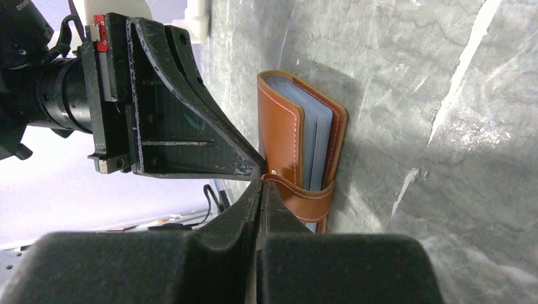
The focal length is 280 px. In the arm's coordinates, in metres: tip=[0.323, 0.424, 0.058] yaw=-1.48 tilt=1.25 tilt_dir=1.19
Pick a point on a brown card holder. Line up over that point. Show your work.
Brown card holder: pixel (281, 115)
Where the gripper would land: (287, 180)
Gap right in the picture: about -0.004 m
Gap up in the picture: about 0.037 m
Picture right, in the arm's axes = (cos(yaw), sin(yaw)) = (cos(-1.48), sin(-1.48)) = (0.091, -0.996)
Picture up, in the arm's axes = (-sin(yaw), cos(yaw)) = (0.996, 0.091)
Move = gap right * picture right + gap up * picture up = -0.004 * (0.091, -0.996) + 0.037 * (0.996, 0.091) = (0.036, 0.007) m
New position = tip + move = (0.323, 0.424) + (0.036, 0.007) = (0.359, 0.431) m
Length of the move = sqrt(0.036^2 + 0.007^2) = 0.037 m
Lined up before the move (within 0.02 m)? 0.037 >= 0.02, so no
